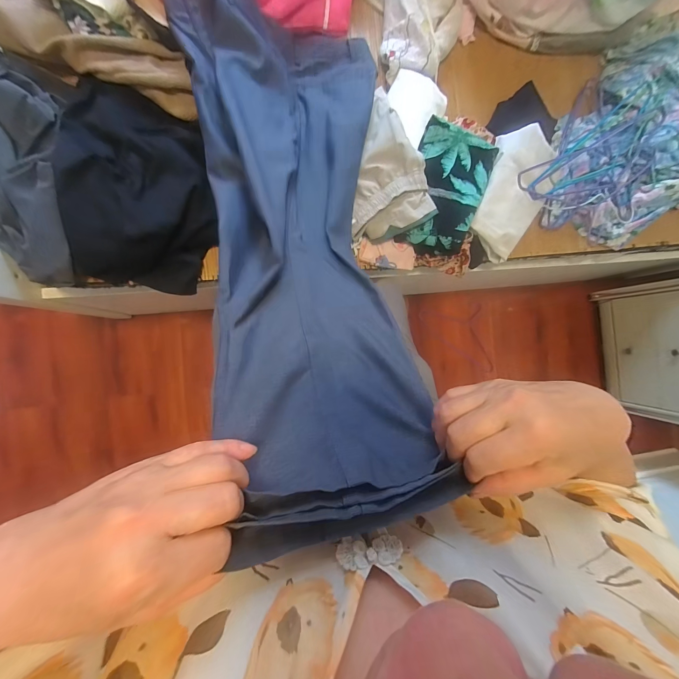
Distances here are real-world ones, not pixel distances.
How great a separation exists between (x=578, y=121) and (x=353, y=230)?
0.709 m

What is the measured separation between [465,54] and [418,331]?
79.6 cm

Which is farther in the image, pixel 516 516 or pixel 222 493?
pixel 516 516

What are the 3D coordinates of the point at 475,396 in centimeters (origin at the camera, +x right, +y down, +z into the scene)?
(10.5, 4.4, 22.2)

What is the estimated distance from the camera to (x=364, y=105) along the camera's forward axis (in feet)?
2.006

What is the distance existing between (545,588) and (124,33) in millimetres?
987

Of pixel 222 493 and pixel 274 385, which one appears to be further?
pixel 274 385

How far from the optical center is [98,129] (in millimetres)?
528

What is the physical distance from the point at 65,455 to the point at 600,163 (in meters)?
1.804

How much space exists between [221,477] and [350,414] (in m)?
0.134

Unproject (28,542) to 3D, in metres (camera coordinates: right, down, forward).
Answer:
(-0.159, 0.104, 0.147)

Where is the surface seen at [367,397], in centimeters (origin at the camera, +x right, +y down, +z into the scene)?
(2.9, 6.0, 29.6)

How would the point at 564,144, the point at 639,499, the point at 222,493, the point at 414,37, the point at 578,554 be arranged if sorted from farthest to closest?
the point at 564,144 > the point at 414,37 > the point at 639,499 > the point at 578,554 > the point at 222,493

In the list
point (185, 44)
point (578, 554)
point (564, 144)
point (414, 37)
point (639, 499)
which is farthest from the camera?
point (564, 144)

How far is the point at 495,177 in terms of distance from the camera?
0.629m

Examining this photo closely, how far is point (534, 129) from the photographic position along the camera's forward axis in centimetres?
63.4

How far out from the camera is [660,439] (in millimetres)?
1095

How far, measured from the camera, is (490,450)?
7.76 inches

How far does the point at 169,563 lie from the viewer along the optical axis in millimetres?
139

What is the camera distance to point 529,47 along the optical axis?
733 mm

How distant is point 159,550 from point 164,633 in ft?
0.313

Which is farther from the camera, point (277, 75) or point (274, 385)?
point (277, 75)

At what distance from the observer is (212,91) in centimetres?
51.6
